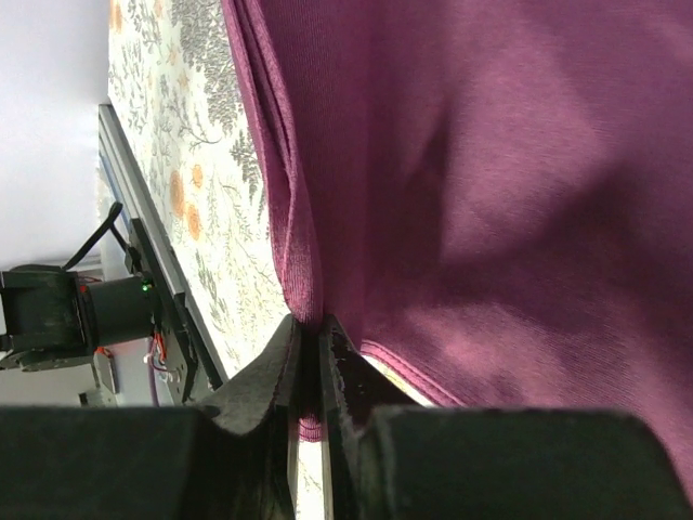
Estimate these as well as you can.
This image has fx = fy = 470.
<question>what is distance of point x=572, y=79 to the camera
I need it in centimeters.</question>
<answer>12.0</answer>
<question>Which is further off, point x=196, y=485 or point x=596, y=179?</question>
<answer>point x=596, y=179</answer>
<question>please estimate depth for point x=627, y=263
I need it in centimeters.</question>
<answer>11.7</answer>
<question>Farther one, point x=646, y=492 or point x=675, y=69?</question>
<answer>point x=675, y=69</answer>
